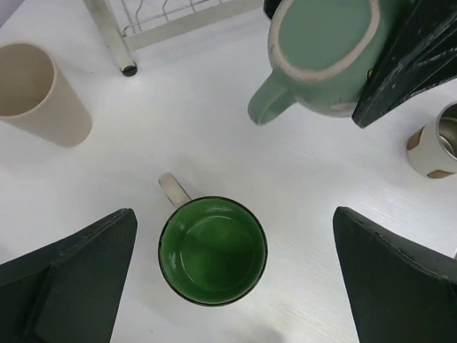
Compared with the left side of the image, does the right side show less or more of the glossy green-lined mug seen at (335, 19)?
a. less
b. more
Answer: b
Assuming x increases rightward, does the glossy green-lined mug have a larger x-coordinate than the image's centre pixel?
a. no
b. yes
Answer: b
